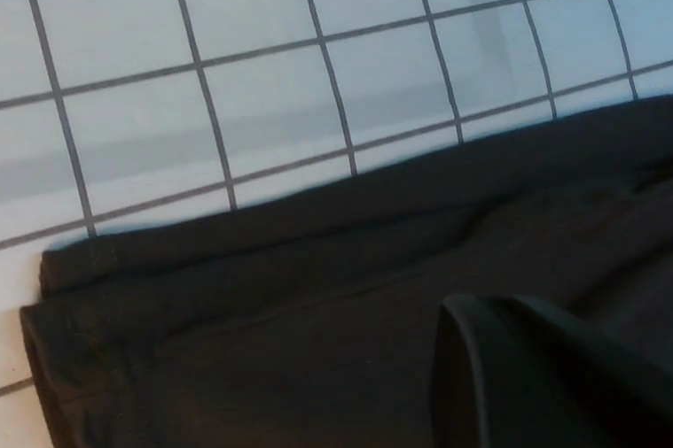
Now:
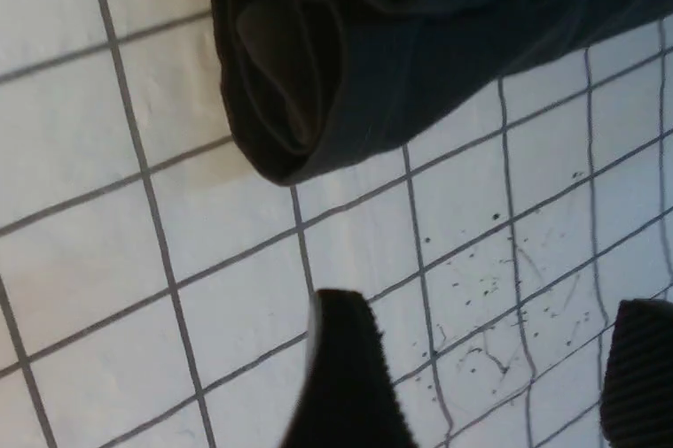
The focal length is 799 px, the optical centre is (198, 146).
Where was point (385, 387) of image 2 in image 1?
on the gripper
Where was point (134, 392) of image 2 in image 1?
out of view
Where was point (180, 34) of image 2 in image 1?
out of view
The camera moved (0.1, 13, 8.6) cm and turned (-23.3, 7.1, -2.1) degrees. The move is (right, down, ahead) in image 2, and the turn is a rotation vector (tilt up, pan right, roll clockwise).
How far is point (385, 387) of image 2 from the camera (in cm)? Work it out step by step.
Same point in image 1: it moves with the camera, so can't triangulate
Depth by eye ≈ 9.0 cm
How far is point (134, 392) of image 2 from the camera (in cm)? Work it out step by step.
Same point in image 1: out of view, so can't triangulate
Depth by eye ≈ 23.2 cm
